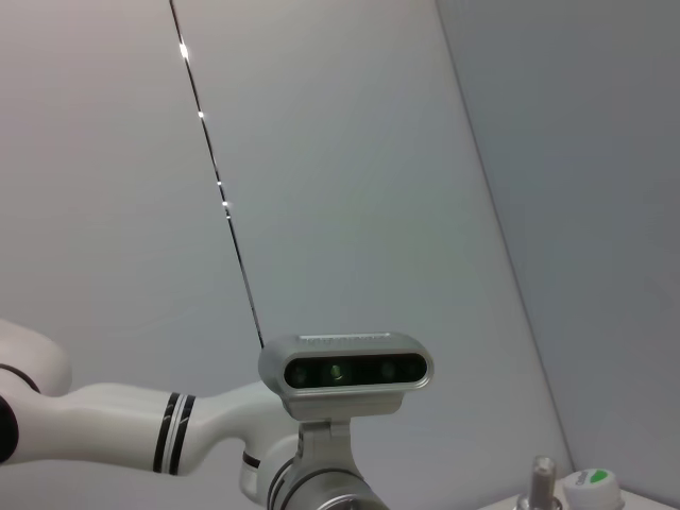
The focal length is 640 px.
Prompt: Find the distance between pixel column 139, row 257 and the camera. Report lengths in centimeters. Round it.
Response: Approximately 81 cm.

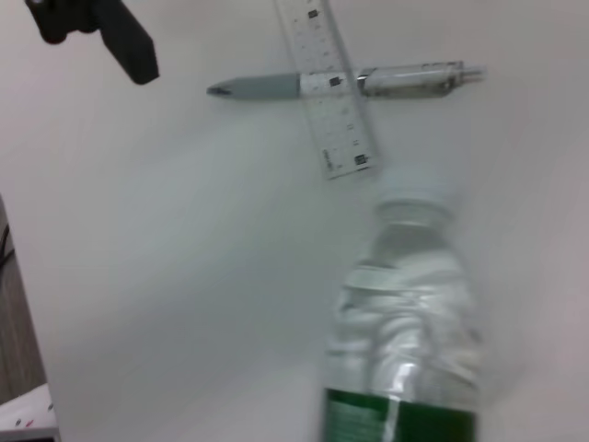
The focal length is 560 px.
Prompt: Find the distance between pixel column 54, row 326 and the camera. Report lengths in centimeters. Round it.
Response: Approximately 30 cm.

